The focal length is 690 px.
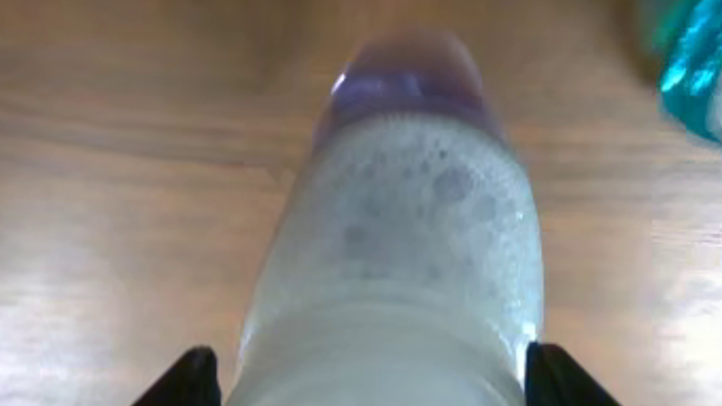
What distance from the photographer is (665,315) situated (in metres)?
0.29

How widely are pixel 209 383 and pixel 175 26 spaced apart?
174 millimetres

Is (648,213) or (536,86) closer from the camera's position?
(536,86)

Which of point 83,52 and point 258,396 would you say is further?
point 83,52

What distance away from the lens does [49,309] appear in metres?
0.29

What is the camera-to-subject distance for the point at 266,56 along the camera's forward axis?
0.24 metres

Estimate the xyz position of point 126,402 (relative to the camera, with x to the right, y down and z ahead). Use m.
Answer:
(-0.104, 0.088, 0.317)

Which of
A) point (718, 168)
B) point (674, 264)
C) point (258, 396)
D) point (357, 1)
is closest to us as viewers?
point (258, 396)

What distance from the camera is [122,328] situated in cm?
29.8

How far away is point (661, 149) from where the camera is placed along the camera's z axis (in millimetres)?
254

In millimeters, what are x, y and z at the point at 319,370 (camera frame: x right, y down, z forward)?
(-5, 21, 90)

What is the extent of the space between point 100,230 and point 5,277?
0.156ft

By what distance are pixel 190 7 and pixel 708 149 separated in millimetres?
196

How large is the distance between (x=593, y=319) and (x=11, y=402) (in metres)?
0.26

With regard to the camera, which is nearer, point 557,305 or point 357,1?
point 357,1

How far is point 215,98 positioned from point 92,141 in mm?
50

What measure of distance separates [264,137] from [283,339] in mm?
167

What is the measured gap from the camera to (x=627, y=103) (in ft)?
0.81

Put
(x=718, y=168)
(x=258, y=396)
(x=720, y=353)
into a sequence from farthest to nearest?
(x=720, y=353) → (x=718, y=168) → (x=258, y=396)

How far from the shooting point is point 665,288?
0.28 m

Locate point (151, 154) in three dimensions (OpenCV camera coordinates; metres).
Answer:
(-0.078, -0.019, 0.260)

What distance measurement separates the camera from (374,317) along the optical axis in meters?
0.10

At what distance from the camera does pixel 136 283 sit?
0.29 m
